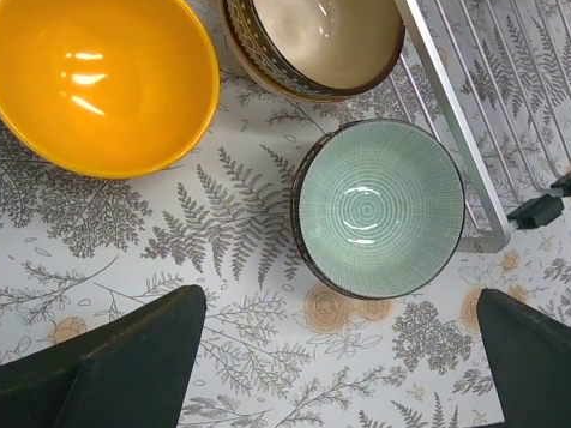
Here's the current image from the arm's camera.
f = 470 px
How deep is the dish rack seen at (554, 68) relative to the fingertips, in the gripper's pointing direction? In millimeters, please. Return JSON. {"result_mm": 331}
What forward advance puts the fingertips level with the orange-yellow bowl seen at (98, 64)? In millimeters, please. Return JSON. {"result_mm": 165}
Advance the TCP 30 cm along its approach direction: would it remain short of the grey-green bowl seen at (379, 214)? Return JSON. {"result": false}
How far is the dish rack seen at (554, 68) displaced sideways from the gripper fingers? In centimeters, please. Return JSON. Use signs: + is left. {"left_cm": -20.0}
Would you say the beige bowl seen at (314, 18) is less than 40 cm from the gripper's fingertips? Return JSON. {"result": true}
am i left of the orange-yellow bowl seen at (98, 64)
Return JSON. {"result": false}
